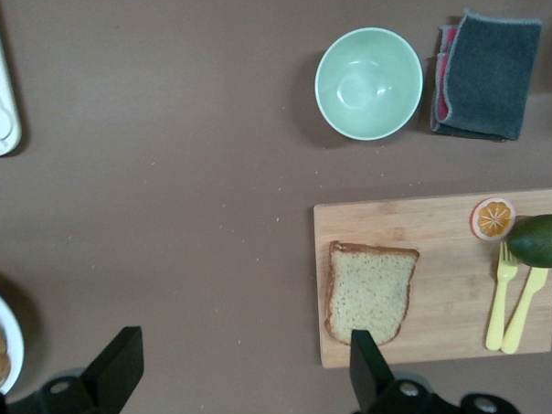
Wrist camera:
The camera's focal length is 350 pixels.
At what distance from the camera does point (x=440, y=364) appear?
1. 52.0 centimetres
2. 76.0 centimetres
1
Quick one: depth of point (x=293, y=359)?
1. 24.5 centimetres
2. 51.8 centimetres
2
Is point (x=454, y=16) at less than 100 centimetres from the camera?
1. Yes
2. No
1
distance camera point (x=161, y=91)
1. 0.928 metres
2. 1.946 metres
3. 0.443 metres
3
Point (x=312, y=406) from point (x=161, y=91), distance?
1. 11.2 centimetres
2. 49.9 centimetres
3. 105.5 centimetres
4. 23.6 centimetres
2
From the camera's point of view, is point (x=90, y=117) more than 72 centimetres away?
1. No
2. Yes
1
